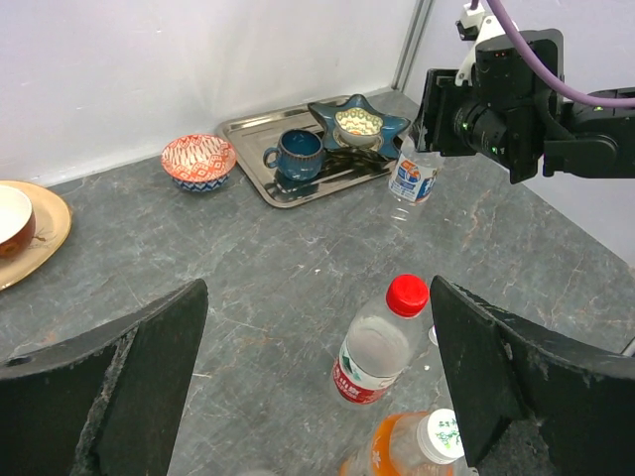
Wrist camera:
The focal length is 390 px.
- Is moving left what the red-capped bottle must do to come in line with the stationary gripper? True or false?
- True.
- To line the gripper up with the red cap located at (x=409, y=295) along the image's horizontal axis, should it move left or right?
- Right.
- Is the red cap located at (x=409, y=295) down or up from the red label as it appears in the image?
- Up.
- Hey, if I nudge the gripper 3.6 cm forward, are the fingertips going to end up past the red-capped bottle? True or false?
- False.
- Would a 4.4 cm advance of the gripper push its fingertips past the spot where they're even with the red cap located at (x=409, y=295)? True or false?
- False.
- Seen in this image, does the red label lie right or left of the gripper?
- Right.
